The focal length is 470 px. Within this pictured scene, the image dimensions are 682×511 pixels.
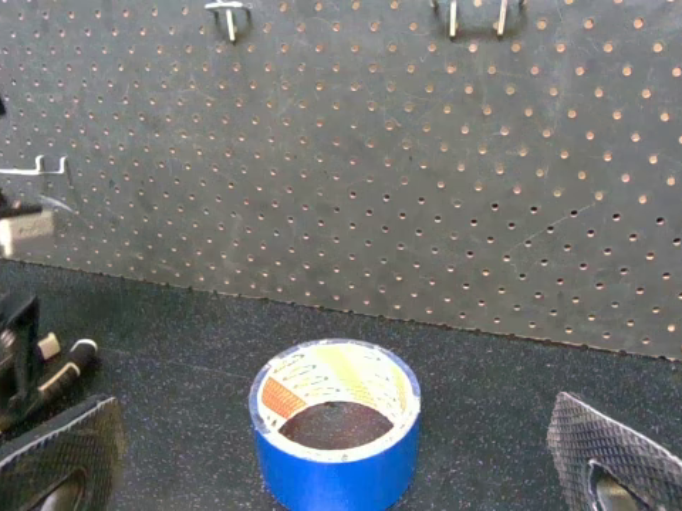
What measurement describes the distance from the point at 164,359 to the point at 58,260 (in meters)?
0.216

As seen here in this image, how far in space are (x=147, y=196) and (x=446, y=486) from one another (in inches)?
13.25

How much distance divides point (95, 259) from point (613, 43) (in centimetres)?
46.7

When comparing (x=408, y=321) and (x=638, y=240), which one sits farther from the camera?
(x=408, y=321)

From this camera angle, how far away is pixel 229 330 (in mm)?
386

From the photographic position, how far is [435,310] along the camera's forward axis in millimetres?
378

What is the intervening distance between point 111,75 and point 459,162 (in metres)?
0.289

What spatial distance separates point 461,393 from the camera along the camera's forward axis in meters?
0.319

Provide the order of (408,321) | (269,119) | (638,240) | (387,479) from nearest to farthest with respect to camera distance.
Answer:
1. (387,479)
2. (638,240)
3. (269,119)
4. (408,321)

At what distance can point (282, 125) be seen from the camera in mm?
354

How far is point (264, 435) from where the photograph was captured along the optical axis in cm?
22.8

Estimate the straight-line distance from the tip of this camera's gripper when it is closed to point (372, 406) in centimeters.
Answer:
21.8

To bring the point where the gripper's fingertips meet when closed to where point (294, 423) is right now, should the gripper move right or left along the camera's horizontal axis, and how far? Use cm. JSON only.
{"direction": "left", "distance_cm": 2.9}

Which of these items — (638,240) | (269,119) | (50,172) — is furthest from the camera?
(50,172)

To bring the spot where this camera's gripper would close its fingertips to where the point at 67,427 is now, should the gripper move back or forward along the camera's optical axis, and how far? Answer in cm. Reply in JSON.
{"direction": "back", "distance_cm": 2.0}

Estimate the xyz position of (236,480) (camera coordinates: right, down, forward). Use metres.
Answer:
(-0.060, 0.129, 0.264)

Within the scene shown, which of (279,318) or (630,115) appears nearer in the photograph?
(630,115)

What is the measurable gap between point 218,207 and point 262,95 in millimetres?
105

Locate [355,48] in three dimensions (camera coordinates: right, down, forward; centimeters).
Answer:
(1.0, -14.0, 31.7)

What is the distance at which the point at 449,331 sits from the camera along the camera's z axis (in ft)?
1.237

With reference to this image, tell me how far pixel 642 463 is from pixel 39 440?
9.5 cm

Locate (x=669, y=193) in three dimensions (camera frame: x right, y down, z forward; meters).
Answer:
(0.210, -0.039, 0.297)

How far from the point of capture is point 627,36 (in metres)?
0.271

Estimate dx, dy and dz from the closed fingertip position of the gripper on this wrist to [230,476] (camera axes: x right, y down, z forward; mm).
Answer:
(-63, 96, 167)

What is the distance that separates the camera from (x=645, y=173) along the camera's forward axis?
0.296m

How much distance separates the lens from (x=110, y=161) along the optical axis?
41.3cm

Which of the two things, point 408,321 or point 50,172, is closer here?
point 408,321
